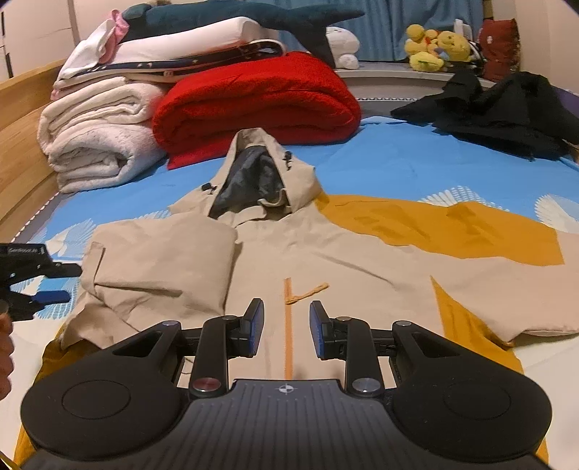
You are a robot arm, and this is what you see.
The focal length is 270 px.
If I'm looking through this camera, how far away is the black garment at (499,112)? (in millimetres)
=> 577 millimetres
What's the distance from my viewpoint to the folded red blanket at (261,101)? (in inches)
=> 24.0 inches
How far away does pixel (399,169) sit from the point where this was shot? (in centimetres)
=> 53.6 centimetres
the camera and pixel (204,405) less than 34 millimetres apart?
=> no
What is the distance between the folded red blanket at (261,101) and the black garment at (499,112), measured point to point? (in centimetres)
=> 72.3 centimetres
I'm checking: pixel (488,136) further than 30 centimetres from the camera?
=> yes
